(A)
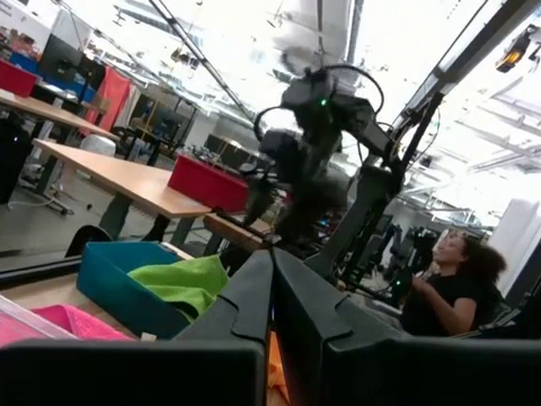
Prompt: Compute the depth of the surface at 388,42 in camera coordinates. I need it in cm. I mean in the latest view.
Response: 403.2 cm.

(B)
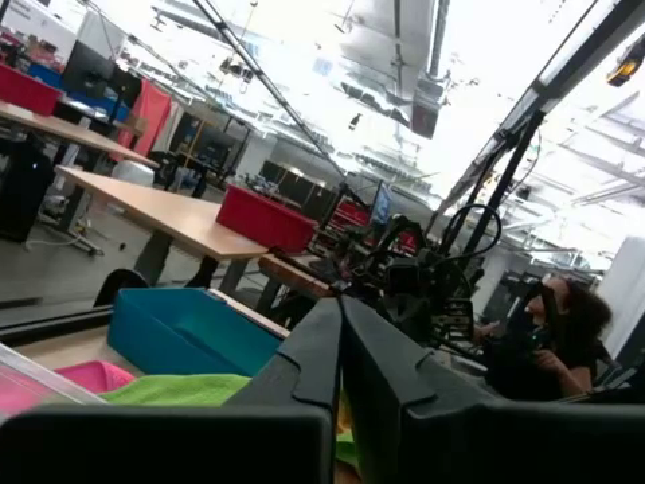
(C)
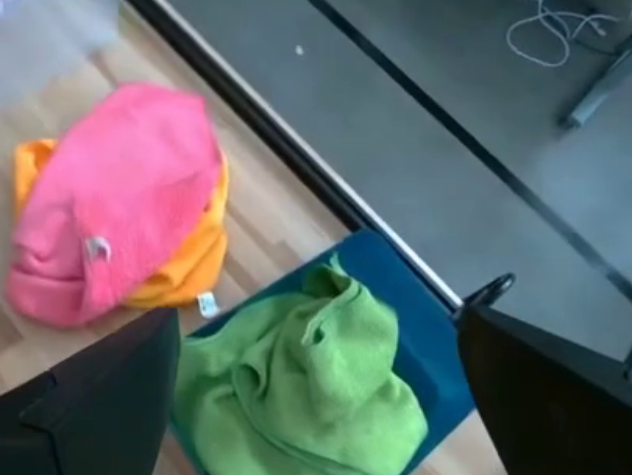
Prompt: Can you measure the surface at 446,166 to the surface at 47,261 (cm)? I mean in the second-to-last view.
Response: 427.0 cm.

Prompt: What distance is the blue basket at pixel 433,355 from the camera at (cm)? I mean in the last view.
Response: 49.5 cm.

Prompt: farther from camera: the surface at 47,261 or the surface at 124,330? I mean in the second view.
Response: The surface at 47,261.

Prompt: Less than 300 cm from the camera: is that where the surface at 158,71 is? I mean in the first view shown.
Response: No.

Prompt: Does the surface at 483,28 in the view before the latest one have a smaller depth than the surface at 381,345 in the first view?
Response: No.

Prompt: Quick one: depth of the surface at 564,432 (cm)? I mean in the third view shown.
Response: 7.6 cm.

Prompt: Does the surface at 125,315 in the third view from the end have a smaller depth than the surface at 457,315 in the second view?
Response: Yes.

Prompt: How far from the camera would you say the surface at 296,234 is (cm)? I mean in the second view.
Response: 218.4 cm.

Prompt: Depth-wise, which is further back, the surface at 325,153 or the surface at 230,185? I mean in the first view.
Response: The surface at 230,185.

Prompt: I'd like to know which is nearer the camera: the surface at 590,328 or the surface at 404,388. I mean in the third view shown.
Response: The surface at 404,388.

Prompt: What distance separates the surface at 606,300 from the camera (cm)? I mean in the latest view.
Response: 183.6 cm.

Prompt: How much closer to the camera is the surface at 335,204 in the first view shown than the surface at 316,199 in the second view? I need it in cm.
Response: 454.5 cm.

